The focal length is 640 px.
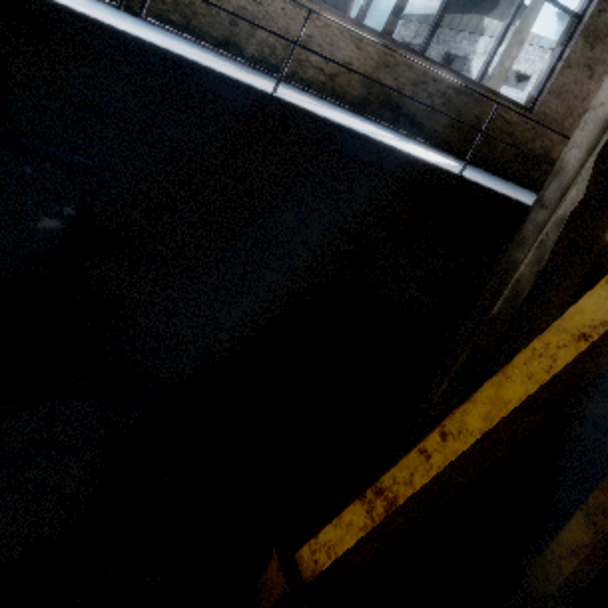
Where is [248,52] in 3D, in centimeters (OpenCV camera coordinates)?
(-63, -279, 669)

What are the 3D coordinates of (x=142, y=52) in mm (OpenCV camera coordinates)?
(-1130, -1753, 4153)

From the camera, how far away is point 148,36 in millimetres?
4378

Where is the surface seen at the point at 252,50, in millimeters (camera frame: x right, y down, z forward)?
(-582, -2815, 6696)

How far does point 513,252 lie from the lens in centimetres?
575

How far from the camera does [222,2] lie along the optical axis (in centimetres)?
633

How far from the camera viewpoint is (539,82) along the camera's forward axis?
8.29 m

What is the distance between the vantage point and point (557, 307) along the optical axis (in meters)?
5.71

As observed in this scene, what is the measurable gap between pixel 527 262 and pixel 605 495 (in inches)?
86.6

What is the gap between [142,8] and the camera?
393 cm

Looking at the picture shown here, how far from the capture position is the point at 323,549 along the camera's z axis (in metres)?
5.52

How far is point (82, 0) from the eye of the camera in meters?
4.88

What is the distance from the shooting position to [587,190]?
17.2ft
